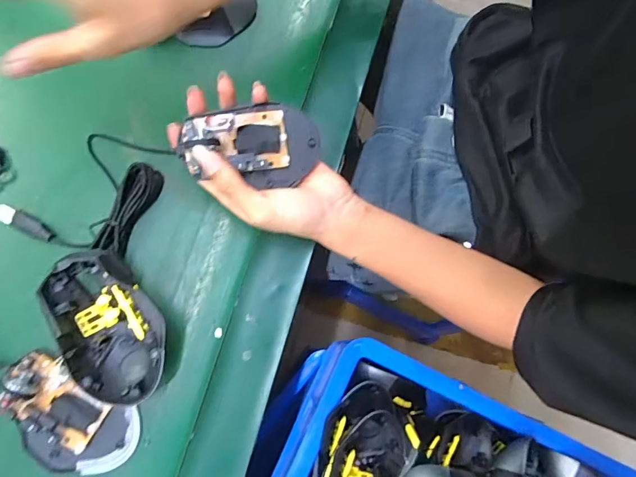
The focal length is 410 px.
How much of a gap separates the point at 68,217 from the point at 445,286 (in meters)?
0.335

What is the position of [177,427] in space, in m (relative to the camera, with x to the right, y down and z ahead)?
(-0.116, 0.155, 0.336)

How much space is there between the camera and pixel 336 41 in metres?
0.415

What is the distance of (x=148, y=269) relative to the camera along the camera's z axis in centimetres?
35.1

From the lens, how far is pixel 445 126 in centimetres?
43.7

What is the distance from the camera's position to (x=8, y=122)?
35.9 centimetres

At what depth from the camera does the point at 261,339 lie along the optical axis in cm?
35.2

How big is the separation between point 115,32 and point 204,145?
0.283 feet

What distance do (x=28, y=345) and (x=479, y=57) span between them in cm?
49.3

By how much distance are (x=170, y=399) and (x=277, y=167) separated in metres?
0.211

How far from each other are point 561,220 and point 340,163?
0.199 metres

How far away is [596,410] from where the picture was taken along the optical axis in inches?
11.67

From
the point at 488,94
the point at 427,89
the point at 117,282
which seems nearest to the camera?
the point at 117,282

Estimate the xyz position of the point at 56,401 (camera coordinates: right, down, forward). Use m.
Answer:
(-0.202, 0.126, 0.317)

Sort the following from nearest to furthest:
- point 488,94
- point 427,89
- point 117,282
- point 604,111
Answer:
point 117,282
point 604,111
point 488,94
point 427,89

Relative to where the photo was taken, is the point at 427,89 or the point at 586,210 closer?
the point at 586,210

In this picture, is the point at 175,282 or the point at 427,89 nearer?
the point at 175,282

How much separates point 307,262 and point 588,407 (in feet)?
0.796

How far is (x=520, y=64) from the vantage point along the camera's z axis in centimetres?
41.9

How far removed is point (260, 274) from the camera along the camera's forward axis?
0.364 m

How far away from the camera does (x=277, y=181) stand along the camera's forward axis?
1.107 feet

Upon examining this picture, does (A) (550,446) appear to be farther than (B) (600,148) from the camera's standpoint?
Yes

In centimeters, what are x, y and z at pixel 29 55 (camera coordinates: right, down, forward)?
(-17.9, -11.4, 25.4)
